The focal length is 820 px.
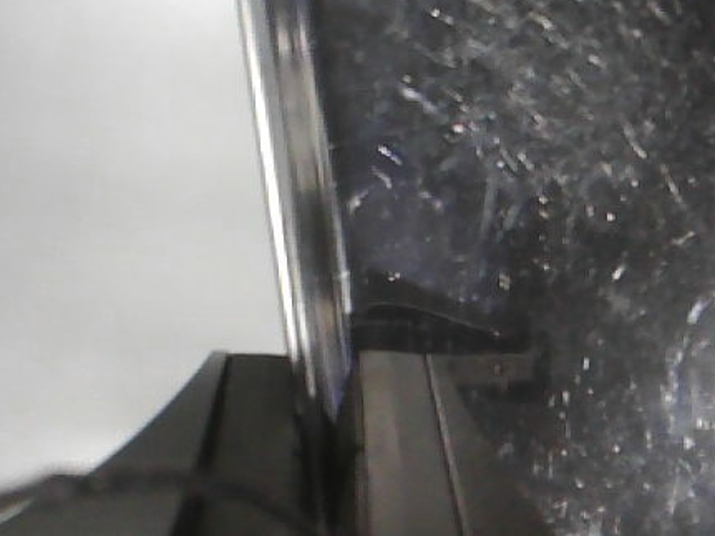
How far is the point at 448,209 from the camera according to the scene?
0.507ft

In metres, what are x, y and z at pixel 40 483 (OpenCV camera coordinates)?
(-0.142, 0.097, 0.365)

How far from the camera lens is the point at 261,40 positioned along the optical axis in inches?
6.47

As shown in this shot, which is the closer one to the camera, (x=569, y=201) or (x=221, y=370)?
(x=221, y=370)

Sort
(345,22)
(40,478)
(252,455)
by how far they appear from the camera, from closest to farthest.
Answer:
1. (252,455)
2. (345,22)
3. (40,478)

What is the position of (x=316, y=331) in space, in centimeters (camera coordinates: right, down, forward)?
(-0.6, 1.0, 12.4)

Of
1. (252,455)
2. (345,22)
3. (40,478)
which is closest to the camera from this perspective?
(252,455)

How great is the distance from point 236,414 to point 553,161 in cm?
8.4

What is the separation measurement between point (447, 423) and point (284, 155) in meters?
0.07

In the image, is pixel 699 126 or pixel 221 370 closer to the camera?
pixel 221 370

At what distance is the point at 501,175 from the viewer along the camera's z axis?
15.6 centimetres

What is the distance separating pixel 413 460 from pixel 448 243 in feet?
0.22

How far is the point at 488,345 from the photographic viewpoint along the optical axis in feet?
0.51

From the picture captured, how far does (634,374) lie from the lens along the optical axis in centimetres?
15.9

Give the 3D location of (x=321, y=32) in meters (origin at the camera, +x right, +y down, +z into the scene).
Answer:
(-0.007, -0.044, 0.149)

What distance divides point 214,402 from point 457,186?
71 mm

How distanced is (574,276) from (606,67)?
0.04m

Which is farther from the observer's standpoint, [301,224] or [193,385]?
[301,224]

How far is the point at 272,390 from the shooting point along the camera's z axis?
10.9 centimetres

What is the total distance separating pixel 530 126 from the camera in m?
0.15

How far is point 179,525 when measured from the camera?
0.234 ft

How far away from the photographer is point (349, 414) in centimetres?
10.5

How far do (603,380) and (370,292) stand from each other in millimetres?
47
